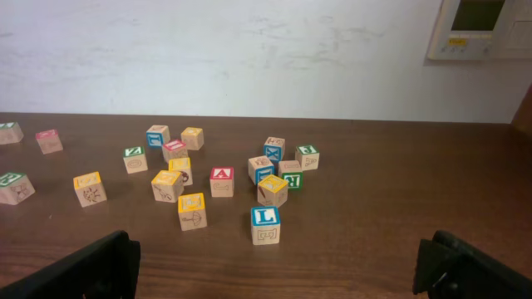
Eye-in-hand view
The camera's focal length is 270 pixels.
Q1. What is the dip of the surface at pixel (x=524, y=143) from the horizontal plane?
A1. approximately 0 degrees

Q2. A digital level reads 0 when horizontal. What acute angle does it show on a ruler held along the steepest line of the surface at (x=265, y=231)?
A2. approximately 89 degrees

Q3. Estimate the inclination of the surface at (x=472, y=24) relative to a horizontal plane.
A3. approximately 89 degrees

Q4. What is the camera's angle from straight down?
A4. approximately 61 degrees

